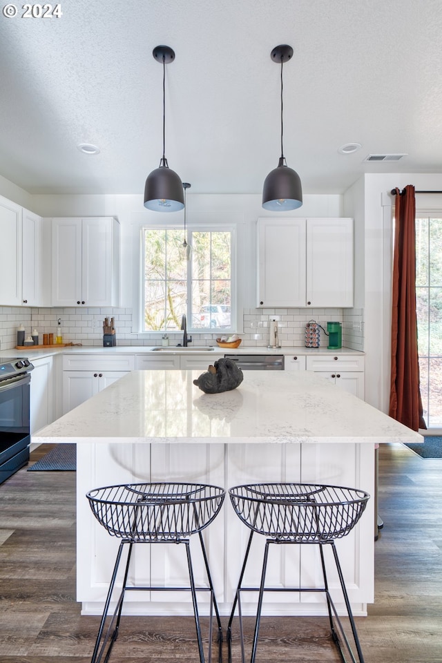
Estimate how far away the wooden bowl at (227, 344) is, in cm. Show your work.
Endpoints: (216, 343), (241, 342)
True size ≈ 28.7 cm
Size in the image = √((241 - 216)² + (343 - 342)²) = 25 px
Focal length ≈ 360 px
Distance from the camera = focal length × true size / size in the image = 360 × 28.7 / 25 = 413.3 cm
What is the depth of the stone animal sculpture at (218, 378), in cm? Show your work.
Endpoints: (203, 392), (235, 362)
True size ≈ 23.5 cm
Size in the image = √((235 - 203)² + (392 - 362)²) = 44 px
Distance from the camera = focal length × true size / size in the image = 360 × 23.5 / 44 = 192.3 cm
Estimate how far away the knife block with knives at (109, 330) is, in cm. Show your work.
Endpoints: (108, 317), (108, 347)
True size ≈ 36.5 cm
Size in the image = 347 - 317 = 30 px
Distance from the camera = focal length × true size / size in the image = 360 × 36.5 / 30 = 438.0 cm
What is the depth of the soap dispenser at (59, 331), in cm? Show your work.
Endpoints: (59, 317), (59, 345)
True size ≈ 34.4 cm
Size in the image = 345 - 317 = 28 px
Distance from the camera = focal length × true size / size in the image = 360 × 34.4 / 28 = 442.3 cm
